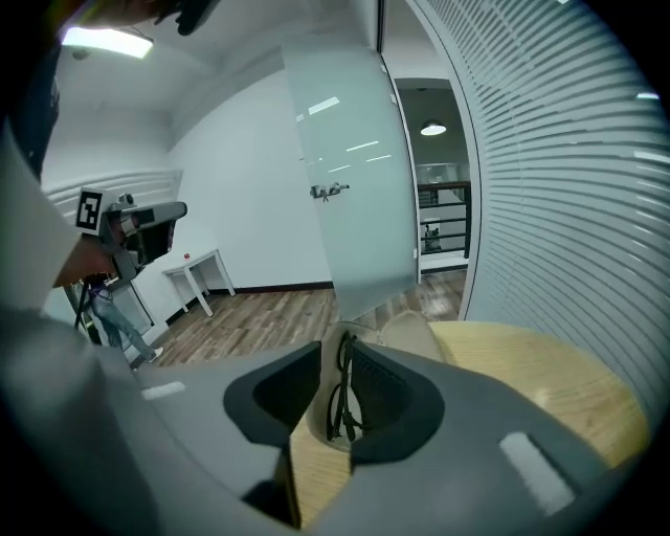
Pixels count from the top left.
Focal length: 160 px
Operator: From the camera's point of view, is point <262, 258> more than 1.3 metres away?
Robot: Yes.
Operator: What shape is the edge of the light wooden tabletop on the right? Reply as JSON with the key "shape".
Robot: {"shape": "rounded"}
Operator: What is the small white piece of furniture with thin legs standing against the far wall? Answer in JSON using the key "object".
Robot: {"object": "table"}
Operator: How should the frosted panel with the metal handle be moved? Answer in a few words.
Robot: Gently, by its handle
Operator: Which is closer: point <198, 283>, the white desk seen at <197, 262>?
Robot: The white desk seen at <197, 262>.
